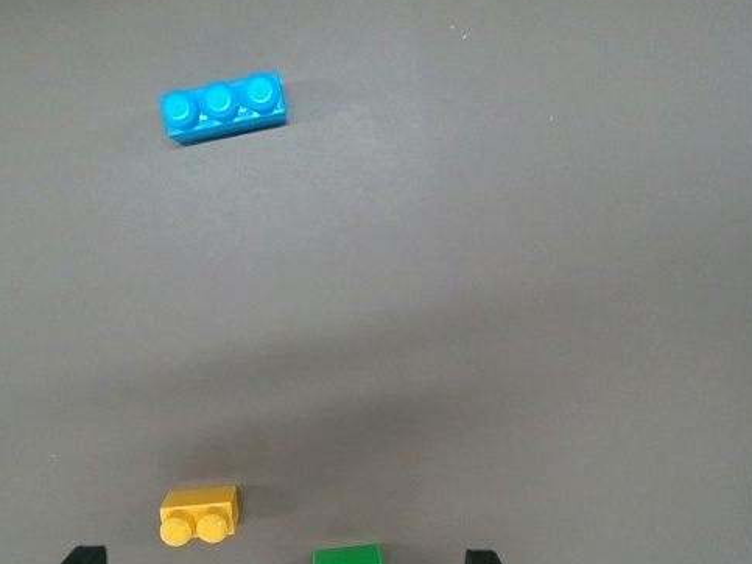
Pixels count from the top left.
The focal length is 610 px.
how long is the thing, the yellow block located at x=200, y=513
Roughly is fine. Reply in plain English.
Maybe 7 cm.
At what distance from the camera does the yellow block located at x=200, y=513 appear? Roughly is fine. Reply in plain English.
It's roughly 52 cm from the lens.
